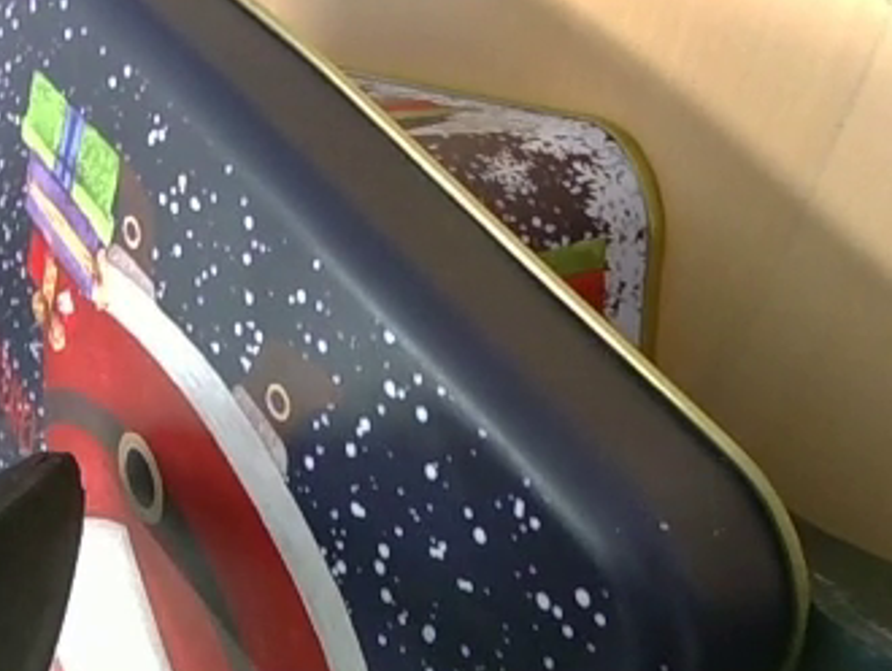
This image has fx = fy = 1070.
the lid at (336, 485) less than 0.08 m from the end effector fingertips Yep
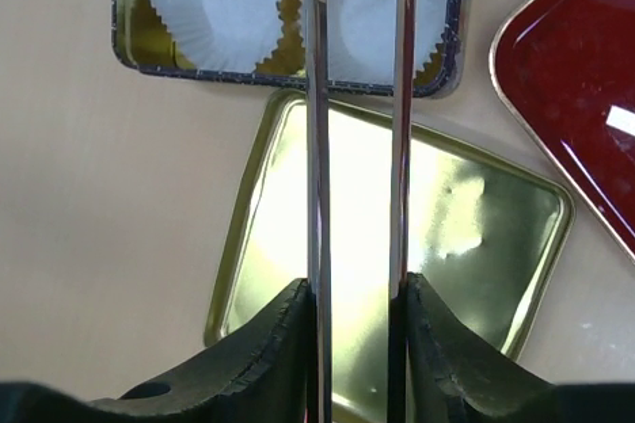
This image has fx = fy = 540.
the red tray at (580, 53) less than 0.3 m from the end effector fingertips Yep
